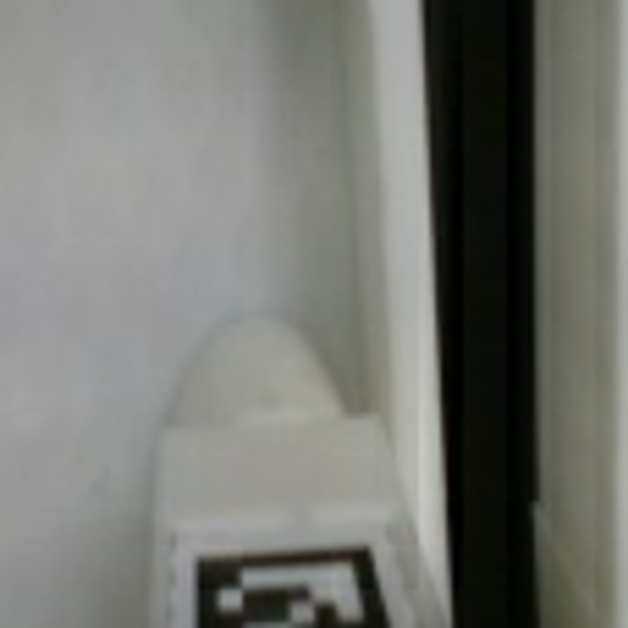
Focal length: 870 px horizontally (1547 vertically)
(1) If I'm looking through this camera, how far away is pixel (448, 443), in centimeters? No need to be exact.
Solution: about 16 centimeters
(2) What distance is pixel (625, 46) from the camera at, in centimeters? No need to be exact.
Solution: about 12 centimeters
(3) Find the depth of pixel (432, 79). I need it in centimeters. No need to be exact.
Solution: about 15 centimeters
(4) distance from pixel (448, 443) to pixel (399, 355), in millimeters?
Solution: about 18 millimeters
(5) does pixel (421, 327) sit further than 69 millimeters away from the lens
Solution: yep
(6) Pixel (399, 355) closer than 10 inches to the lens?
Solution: yep
